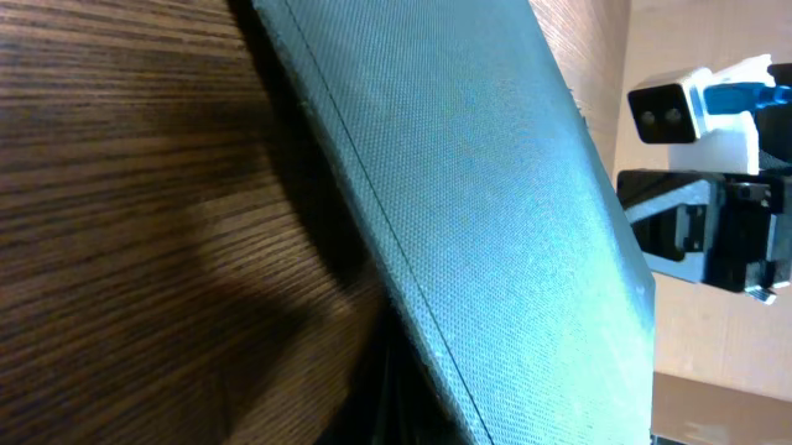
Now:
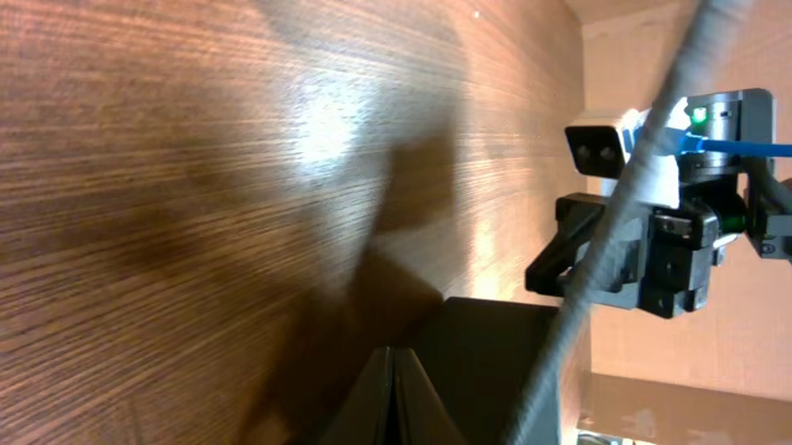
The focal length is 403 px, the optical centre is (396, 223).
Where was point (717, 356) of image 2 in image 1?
[725, 353]
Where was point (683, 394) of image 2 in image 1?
[685, 387]
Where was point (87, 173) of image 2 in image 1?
[186, 22]
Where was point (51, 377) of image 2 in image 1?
[125, 332]
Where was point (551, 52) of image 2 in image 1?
[610, 17]
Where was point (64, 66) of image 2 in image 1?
out of view
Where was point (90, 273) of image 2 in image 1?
[183, 180]
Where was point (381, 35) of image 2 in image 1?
out of view
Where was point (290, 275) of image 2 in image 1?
hidden
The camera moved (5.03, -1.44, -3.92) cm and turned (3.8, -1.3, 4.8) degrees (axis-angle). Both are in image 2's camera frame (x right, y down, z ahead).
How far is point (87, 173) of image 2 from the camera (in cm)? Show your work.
Match in image 1: (186, 22)
Lens distortion: small
With the camera's turn undone = (186, 22) rotated by (-3.8, 1.3, -4.8) degrees = (189, 73)
Shift in x = 189 - 87 = 102 px
Pixels from centre = 189 - 396 = -207 px
Depth = (focal length × move right - pixels from centre × move ahead) / shift = (403 × 5.03 - (-207) × (-3.92)) / 102 = (2027.09 - 811.44) / 102 = 1215.65 / 102 = 11.9 cm
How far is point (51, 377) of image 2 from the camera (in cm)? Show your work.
Match in image 1: (125, 332)
Lens distortion: small
With the camera's turn undone = (125, 332) rotated by (-3.8, 1.3, -4.8) degrees = (143, 382)
Shift in x = 143 - 51 = 92 px
Pixels from centre = 143 - 396 = -253 px
Depth = (focal length × move right - pixels from centre × move ahead) / shift = (403 × 5.03 - (-253) × (-3.92)) / 92 = (2027.09 - 991.76) / 92 = 1035.33 / 92 = 11.3 cm
